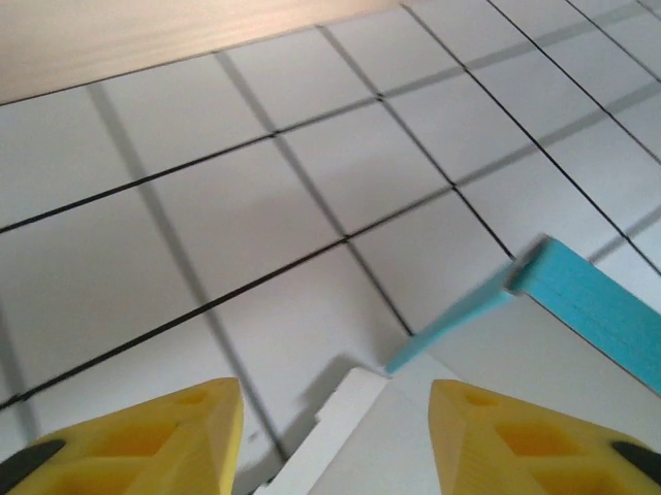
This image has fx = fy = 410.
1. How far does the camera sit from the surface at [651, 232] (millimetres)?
~322 mm.
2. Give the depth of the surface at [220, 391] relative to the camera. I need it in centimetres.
~8.2 cm.
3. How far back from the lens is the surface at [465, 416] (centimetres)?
~7.2 cm.
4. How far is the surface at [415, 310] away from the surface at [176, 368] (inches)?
~5.7 in.
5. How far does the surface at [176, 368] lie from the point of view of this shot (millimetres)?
~222 mm.
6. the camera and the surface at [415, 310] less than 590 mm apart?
Yes.
